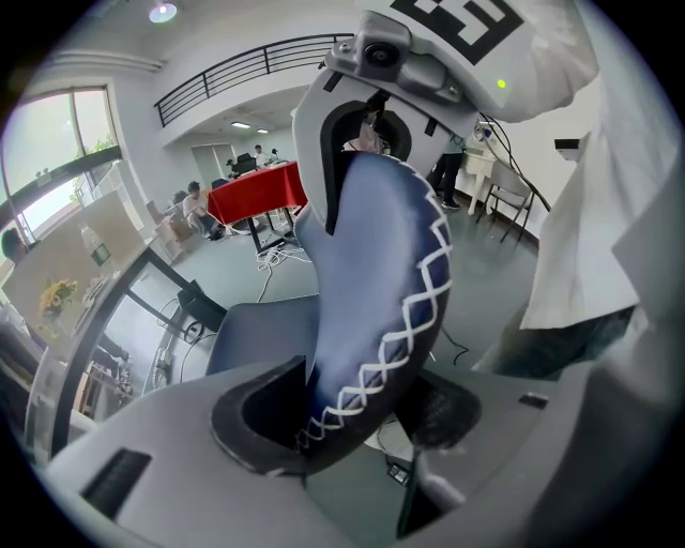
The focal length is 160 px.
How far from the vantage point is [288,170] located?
0.988 m

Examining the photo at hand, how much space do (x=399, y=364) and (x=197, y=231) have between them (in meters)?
4.261

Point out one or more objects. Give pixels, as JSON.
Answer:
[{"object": "padded backrest", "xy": [379, 278]}]

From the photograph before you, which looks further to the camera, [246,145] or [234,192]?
[246,145]

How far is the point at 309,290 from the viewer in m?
1.160

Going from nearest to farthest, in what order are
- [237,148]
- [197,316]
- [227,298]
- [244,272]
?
1. [197,316]
2. [227,298]
3. [244,272]
4. [237,148]

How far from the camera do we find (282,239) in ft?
5.524

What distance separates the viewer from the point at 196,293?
657mm

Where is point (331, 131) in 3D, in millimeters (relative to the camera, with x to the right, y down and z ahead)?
(-9, -90, 82)

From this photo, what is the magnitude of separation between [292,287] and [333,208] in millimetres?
1170

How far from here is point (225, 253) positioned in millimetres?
1775

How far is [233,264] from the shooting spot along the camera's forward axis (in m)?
1.548

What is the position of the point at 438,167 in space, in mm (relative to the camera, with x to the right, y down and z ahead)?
(1299, -1506, 1856)

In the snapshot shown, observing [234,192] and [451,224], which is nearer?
[234,192]

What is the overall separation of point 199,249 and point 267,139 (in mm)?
4348

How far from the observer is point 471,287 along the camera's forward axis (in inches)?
40.79

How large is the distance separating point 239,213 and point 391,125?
4.659ft

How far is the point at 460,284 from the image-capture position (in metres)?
1.071
